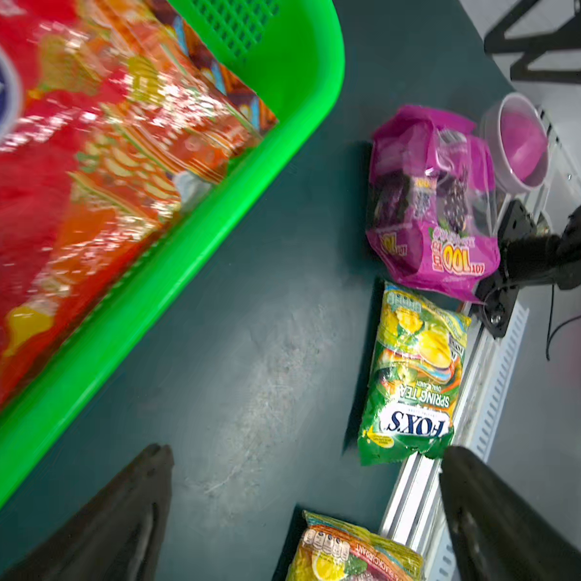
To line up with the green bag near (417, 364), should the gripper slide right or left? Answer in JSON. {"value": "right"}
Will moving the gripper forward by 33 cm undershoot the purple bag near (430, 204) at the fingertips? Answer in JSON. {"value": false}
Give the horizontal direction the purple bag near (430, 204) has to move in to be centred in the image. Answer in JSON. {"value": "left"}
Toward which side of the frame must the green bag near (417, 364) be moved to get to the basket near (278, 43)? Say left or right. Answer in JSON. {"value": "left"}
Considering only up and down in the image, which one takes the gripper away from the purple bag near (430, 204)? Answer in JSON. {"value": "down"}
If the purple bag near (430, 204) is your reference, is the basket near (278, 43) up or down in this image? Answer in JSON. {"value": "up"}
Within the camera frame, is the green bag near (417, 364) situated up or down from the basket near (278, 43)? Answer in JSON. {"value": "down"}
